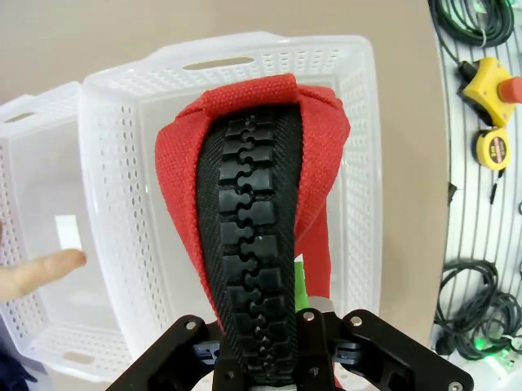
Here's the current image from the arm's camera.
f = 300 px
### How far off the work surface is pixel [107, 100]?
Approx. 0.051 meters.

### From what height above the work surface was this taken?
Approx. 0.265 meters.

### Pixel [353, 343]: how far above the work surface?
Approx. 0.182 meters.

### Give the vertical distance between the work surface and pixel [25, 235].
Approx. 0.000 meters.

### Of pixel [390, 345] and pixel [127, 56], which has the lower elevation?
Pixel [127, 56].

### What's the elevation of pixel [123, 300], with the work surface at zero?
Approx. 0.066 meters.

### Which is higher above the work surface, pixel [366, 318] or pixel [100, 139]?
Pixel [366, 318].

